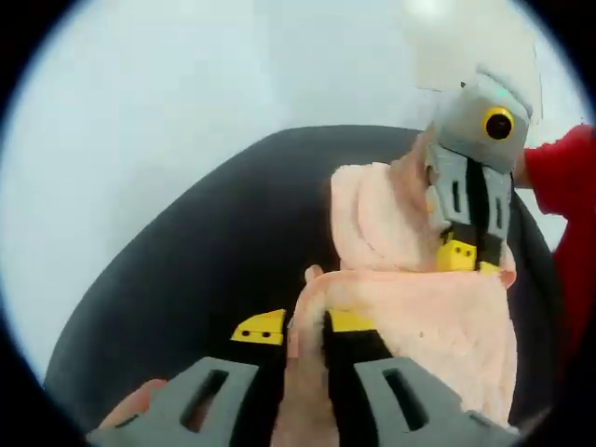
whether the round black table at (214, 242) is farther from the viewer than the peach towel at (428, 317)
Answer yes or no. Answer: yes
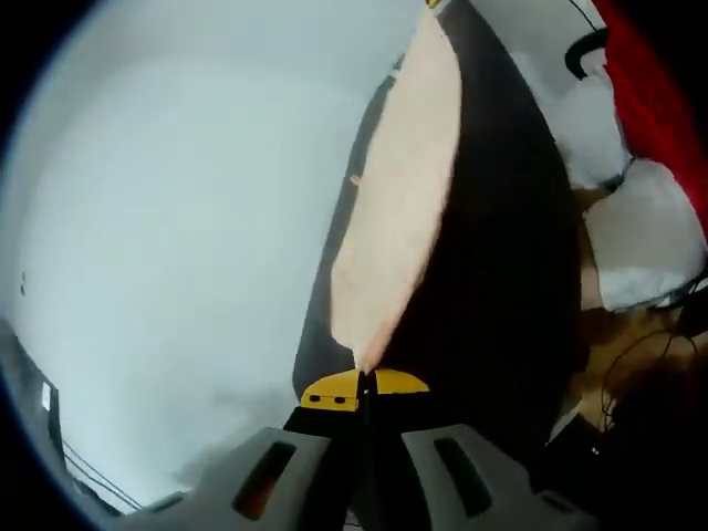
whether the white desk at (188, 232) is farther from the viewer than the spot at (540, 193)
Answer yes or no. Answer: yes
